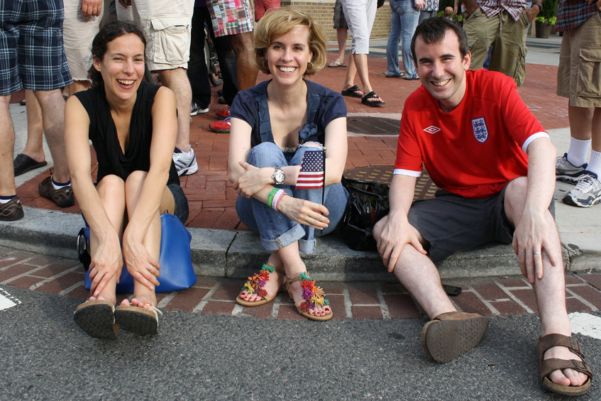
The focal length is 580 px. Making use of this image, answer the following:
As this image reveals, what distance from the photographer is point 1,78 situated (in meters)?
3.39

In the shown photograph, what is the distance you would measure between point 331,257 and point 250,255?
41cm

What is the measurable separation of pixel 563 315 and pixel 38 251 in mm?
2724

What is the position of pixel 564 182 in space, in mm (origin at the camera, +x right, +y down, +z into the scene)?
(1890, -128, 4183)

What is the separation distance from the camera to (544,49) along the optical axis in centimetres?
1631

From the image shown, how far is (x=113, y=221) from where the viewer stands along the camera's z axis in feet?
8.68

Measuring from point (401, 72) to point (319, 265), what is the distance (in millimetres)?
6948

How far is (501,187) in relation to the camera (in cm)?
277

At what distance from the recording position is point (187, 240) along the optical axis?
9.13ft

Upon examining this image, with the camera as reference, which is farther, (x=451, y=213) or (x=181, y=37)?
(x=181, y=37)

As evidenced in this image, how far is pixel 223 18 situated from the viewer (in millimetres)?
5099

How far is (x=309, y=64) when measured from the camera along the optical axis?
9.81ft

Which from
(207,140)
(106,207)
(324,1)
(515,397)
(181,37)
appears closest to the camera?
(515,397)

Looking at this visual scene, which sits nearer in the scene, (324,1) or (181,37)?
(181,37)

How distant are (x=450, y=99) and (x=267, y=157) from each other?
0.89 metres

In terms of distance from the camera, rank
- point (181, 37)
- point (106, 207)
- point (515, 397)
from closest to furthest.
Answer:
point (515, 397) < point (106, 207) < point (181, 37)

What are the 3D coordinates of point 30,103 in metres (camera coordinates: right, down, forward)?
(-1.95, -0.70, 4.20)

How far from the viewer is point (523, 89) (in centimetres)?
850

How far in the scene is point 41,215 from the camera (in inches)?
138

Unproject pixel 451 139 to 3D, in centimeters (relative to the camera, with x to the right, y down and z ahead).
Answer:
(72, -29, 278)

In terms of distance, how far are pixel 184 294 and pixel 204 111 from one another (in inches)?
154

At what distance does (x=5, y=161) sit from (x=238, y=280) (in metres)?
1.61

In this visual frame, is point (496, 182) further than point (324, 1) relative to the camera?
No
